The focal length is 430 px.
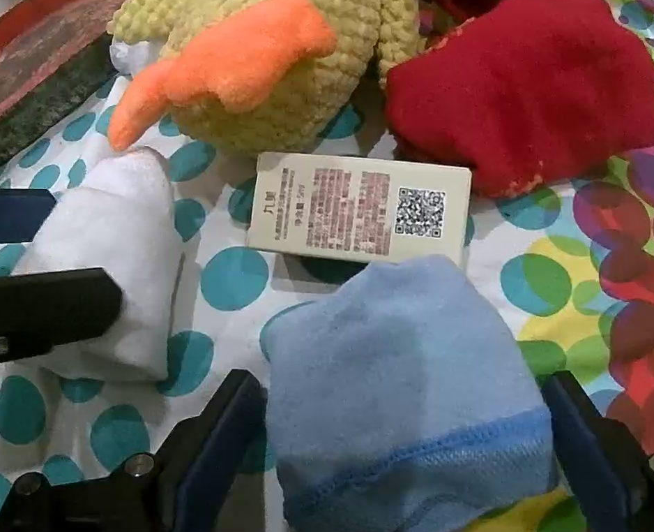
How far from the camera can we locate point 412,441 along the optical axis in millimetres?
84

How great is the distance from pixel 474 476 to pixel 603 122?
0.127m

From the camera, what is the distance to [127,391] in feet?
0.448

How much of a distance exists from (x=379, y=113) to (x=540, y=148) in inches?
3.14

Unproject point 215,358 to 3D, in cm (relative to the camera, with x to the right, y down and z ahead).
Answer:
(-3.8, 3.0, 13.9)

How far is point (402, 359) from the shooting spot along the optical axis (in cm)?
9.2

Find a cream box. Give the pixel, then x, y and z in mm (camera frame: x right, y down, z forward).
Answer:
(359, 210), at (9, -16, 122)

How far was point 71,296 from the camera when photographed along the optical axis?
10.0cm

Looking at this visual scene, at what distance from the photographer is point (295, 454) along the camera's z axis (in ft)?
0.306

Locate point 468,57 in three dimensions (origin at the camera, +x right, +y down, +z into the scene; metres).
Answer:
(0.043, -0.067, 0.121)

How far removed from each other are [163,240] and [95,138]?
9.7 centimetres

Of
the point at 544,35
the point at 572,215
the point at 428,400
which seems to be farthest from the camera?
the point at 572,215

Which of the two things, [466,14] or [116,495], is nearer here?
[116,495]

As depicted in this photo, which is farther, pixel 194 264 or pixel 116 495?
pixel 194 264

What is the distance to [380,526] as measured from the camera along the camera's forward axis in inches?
3.40

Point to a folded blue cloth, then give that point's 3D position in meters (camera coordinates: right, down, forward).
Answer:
(408, 405), at (0.017, 0.030, 0.088)

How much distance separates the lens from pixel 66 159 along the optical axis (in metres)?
0.211

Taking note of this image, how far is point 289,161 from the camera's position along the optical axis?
0.416 feet

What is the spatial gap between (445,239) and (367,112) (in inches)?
3.81
